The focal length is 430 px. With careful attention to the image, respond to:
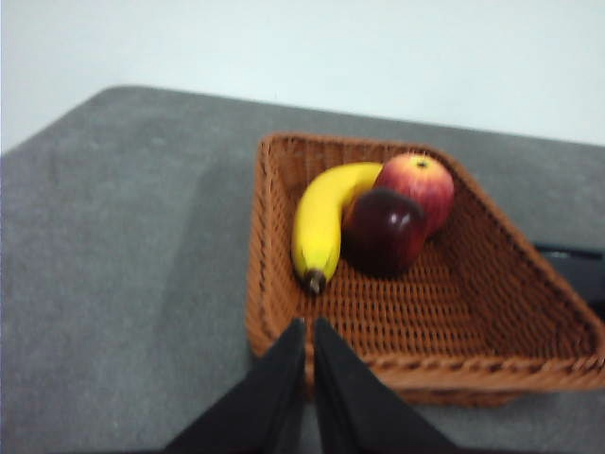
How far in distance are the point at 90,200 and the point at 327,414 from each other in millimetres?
360

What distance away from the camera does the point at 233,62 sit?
2.219 feet

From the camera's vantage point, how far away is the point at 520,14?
636mm

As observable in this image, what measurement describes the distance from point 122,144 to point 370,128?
363 millimetres

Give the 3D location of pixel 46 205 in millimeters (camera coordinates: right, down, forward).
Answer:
(-227, -19, 373)

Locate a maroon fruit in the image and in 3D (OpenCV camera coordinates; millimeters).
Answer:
(383, 231), at (53, 3, 306)

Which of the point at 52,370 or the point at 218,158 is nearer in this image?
the point at 52,370

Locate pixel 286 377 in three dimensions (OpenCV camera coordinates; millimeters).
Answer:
(-5, 31, 88)

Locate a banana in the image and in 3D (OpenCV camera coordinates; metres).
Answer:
(319, 222), at (0.007, -0.003, 0.314)

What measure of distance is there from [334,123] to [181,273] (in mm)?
423

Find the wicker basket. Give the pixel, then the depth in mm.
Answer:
(284, 312), 247 mm

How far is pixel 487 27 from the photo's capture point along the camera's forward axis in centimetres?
64.7

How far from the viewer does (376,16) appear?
2.098 feet

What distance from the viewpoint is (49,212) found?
366 mm

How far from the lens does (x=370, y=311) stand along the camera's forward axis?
29.8 centimetres

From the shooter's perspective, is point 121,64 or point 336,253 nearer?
point 336,253

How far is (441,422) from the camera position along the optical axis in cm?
24.2

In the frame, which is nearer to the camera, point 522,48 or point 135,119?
point 135,119

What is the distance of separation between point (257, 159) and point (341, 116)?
14.65 inches

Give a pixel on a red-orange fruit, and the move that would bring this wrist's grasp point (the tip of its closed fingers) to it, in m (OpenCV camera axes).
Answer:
[416,184], offset (0.084, -0.064, 0.220)

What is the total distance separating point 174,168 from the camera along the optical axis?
1.527ft
